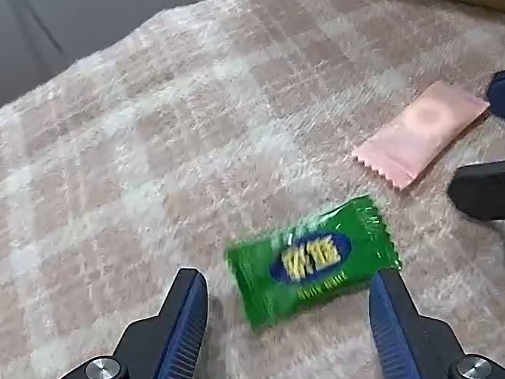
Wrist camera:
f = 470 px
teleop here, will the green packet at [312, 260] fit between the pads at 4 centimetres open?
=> yes
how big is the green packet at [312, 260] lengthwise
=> I'd put the green packet at [312, 260] at 4.5 centimetres.
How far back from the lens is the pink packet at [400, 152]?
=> 14.5 centimetres, roughly.
